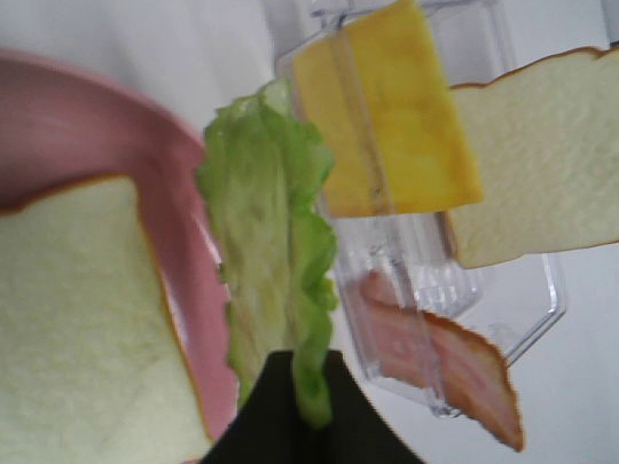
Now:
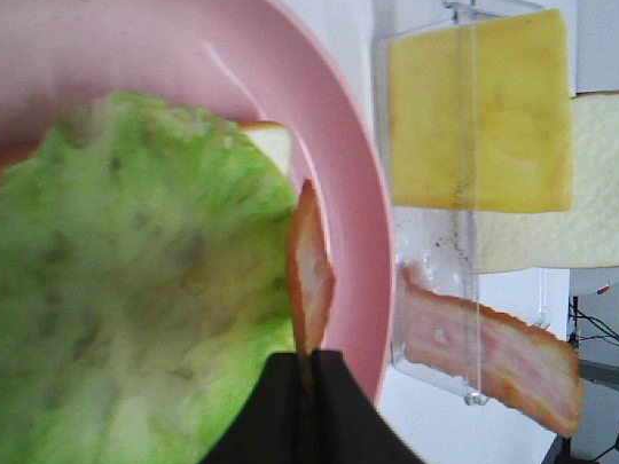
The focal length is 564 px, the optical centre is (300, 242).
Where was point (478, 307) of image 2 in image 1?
[421, 315]
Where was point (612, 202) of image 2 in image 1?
[595, 171]
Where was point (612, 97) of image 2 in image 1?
[568, 58]
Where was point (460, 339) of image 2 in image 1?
[415, 349]
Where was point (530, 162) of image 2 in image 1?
[427, 157]
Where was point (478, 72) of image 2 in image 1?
[358, 74]
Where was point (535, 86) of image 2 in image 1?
[410, 78]
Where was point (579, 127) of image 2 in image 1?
[539, 97]
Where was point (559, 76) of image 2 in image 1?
[429, 63]
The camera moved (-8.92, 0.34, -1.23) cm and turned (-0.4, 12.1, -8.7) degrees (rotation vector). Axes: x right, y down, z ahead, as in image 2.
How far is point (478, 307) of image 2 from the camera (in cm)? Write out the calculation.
Match in image 1: (421, 315)
Lens distortion: small
Without the rotation = (421, 315) rotated by (0.4, -12.1, 8.7) degrees = (289, 318)
Shift in x = 289 − 478 = -189 px
Pixels from centre = 289 − 300 = -11 px
Depth = (focal length × move right − pixels from centre × move ahead) ÷ shift = (564 × (-8.92) − (-11) × (-1.23)) ÷ (-189) = (-5030.88 − 13.53) ÷ (-189) = -5044.41 ÷ (-189) = 26.7 cm
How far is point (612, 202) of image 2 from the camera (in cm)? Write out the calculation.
Match in image 1: (595, 171)
Lens distortion: small
Without the rotation = (595, 171) rotated by (0.4, -12.1, 8.7) degrees = (464, 206)
Shift in x = 464 − 612 = -148 px
Pixels from centre = 464 − 300 = 164 px
Depth = (focal length × move right − pixels from centre × move ahead) ÷ shift = (564 × (-8.92) − 164 × (-1.23)) ÷ (-148) = (-5030.88 − (-201.72)) ÷ (-148) = -4829.16 ÷ (-148) = 32.6 cm
